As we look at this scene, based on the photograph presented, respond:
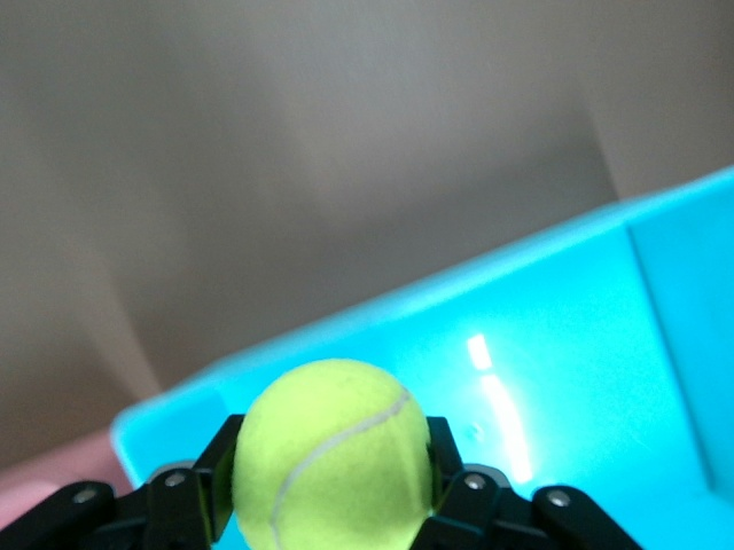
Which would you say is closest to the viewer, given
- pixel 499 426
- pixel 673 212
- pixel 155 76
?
pixel 673 212

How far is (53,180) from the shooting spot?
0.922ft

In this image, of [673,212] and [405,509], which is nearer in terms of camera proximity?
[405,509]

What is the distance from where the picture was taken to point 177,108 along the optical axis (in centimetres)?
27.9

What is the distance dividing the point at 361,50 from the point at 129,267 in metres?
0.205

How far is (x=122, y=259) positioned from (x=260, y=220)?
0.094 meters

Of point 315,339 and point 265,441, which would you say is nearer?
point 265,441

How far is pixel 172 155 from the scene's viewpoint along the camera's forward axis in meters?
0.282

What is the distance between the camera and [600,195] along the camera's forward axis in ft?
0.965

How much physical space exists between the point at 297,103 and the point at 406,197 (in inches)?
3.61

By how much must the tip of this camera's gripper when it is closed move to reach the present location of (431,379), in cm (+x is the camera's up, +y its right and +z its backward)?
(-1.1, 5.3, -14.0)

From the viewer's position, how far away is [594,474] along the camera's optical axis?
0.314 meters

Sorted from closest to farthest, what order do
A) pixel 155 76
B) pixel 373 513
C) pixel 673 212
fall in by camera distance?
pixel 373 513
pixel 673 212
pixel 155 76

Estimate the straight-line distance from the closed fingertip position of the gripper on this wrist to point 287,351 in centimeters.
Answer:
13.9

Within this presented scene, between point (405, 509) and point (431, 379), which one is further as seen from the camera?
point (431, 379)

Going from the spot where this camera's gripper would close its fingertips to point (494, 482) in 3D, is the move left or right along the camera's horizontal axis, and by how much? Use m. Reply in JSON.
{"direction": "right", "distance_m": 0.043}

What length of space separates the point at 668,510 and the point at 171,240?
1.299 ft

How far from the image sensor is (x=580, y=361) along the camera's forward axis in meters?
0.306

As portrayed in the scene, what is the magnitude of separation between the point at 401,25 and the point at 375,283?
16.5 cm

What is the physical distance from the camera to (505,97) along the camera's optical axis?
0.938 feet

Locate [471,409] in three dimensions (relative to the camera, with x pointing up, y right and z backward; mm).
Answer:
(-92, 71, -306)

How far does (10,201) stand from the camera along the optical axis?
281 mm

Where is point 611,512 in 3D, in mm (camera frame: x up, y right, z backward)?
(-171, 175, -318)

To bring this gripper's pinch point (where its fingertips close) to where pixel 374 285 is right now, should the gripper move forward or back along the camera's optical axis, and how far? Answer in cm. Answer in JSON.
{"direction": "forward", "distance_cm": 13.1}

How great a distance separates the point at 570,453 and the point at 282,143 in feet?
0.952

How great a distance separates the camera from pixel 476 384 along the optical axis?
12.01 inches

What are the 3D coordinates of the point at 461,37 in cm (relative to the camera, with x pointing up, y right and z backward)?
(15.3, 5.9, -28.1)
